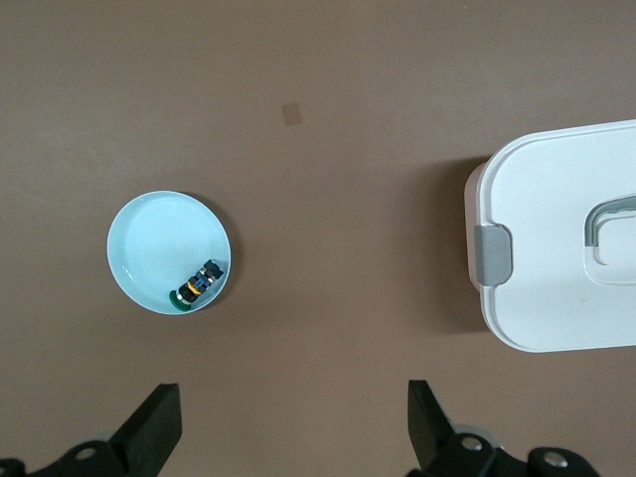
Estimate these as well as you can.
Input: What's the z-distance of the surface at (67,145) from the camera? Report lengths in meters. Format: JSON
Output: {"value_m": 0.559}
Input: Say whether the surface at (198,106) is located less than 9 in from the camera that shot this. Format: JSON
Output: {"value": false}
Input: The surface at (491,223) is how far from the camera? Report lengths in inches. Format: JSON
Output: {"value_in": 15.7}
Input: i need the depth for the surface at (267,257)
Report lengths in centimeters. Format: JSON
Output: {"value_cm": 57.3}
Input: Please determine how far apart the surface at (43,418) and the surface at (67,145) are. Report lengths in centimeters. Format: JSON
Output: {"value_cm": 45.5}
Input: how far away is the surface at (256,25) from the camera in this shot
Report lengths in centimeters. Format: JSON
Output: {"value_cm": 51.8}
